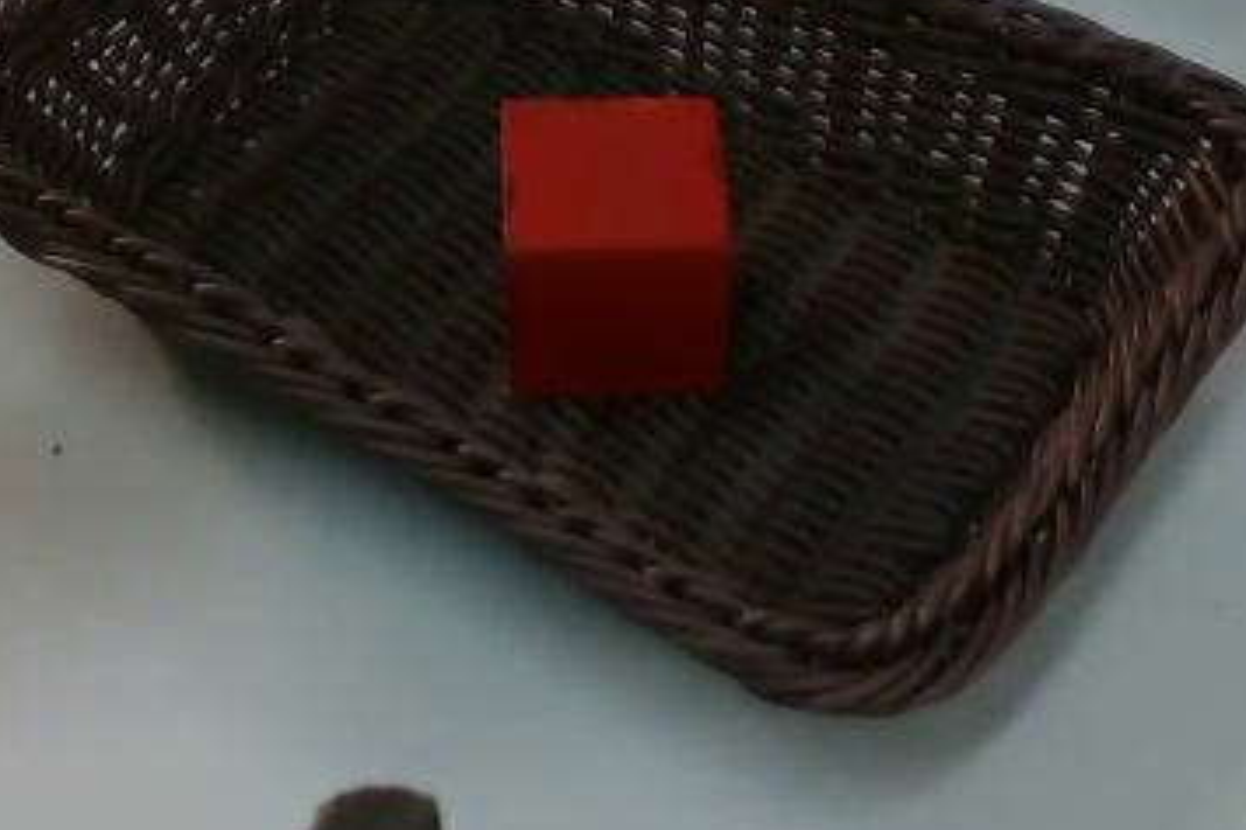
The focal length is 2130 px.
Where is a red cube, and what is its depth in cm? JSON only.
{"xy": [617, 183], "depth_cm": 47.3}
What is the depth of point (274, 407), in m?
0.515
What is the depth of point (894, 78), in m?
0.527
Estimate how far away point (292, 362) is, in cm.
44.7
